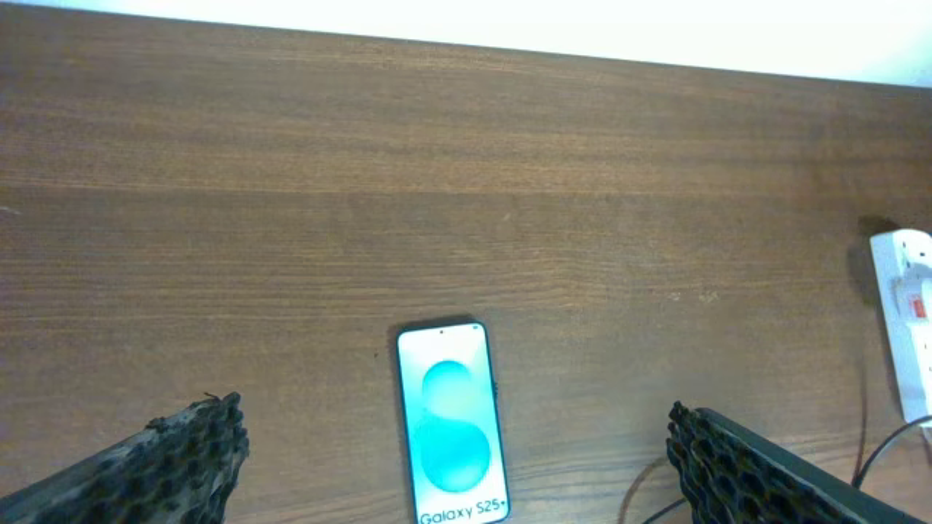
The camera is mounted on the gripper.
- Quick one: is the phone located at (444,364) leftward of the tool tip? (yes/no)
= Yes
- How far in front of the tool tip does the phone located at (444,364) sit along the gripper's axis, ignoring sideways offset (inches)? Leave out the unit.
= 9.3
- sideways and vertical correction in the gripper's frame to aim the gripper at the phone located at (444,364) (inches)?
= left 0.7 / down 6.7
